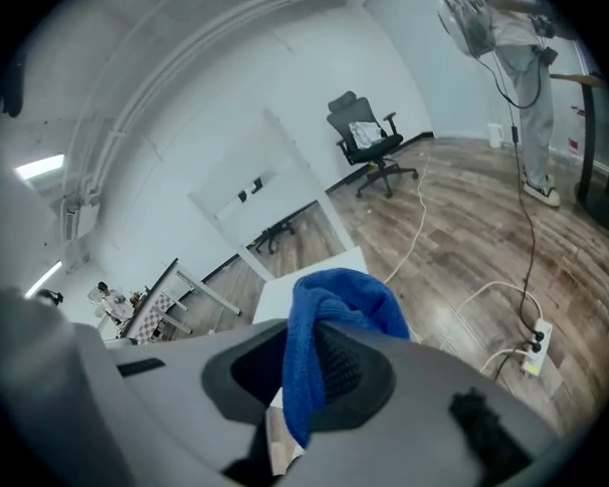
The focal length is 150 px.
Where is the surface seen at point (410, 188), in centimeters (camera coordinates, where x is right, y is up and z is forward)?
(98.1, 51.2, 119.1)

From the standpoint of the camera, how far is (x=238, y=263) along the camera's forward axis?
7.761 ft

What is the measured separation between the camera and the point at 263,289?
1.862 feet

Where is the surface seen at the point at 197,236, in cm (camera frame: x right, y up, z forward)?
(-187.3, 12.2, 233.4)

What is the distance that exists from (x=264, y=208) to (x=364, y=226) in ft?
3.297

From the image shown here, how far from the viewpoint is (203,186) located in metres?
0.386

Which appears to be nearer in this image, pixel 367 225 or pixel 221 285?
pixel 367 225

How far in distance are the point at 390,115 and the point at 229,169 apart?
153.1cm

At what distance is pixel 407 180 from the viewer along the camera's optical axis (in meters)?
1.316

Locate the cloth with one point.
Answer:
[328,311]

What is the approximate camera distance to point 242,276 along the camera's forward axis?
190.6cm

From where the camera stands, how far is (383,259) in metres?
0.869

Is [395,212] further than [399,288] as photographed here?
Yes

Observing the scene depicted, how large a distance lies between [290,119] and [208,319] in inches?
111.13

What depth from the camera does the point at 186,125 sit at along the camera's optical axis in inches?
59.06

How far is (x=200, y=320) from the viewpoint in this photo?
168.5cm

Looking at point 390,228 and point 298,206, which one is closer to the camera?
point 298,206

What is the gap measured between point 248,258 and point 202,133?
230.4 centimetres
